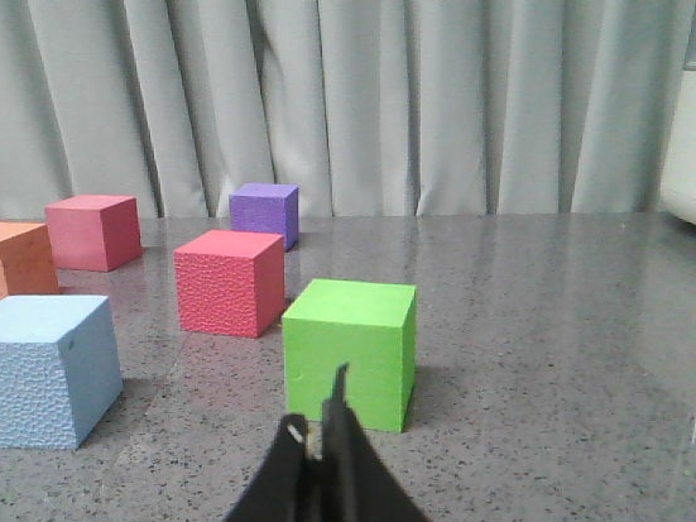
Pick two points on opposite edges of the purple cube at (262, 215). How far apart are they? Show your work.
Physical size ≈ 6.7 cm
Edges: (231, 215), (296, 217)
Size in the image = √((296 - 231)² + (217 - 215)²) = 65 px
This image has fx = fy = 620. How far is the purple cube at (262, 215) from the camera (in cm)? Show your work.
Depth = focal length · physical size / size in the image = 620 · 6.7 / 65 = 63.9 cm
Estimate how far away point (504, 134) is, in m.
0.73
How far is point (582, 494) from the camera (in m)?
0.27
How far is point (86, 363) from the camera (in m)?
0.32
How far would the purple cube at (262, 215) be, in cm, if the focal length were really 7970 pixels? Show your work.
Depth = focal length · physical size / size in the image = 7970 · 6.7 / 65 = 821.5 cm
